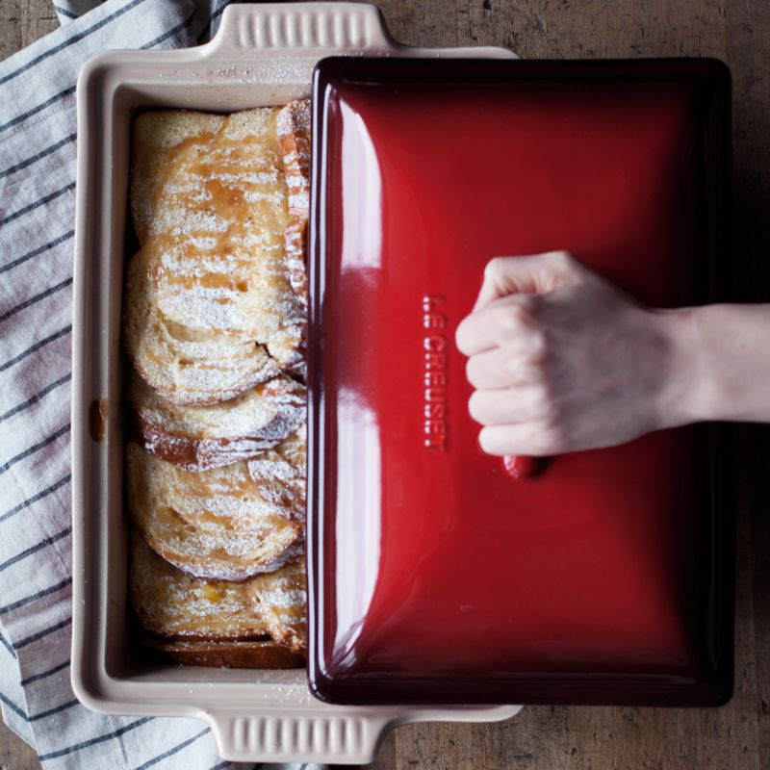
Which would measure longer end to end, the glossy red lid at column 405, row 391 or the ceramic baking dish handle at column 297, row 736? the glossy red lid
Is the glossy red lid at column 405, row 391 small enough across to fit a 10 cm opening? no
